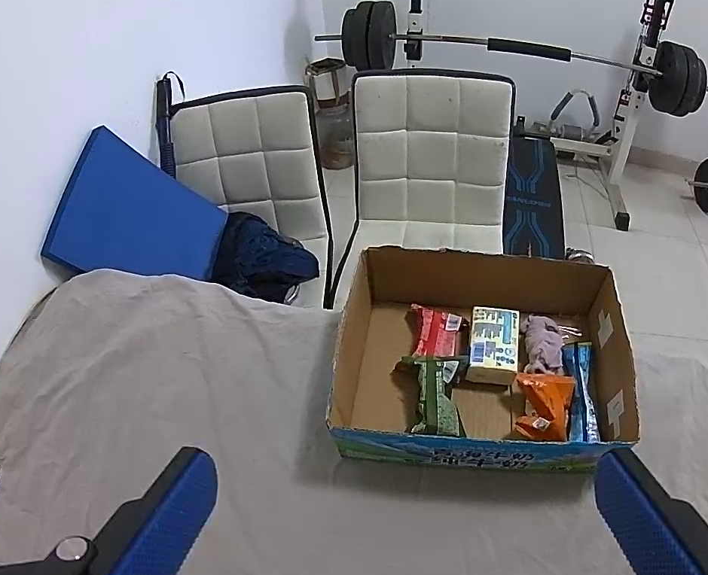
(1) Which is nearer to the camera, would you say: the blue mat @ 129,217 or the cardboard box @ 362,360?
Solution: cardboard box
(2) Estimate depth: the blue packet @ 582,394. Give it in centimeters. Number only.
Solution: 49.4
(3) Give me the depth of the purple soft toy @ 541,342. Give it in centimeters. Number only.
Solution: 53.6
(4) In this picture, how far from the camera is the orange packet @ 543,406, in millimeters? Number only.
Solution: 479
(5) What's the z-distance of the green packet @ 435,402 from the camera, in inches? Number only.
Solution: 19.6
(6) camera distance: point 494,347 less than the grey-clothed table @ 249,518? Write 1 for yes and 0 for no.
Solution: 0
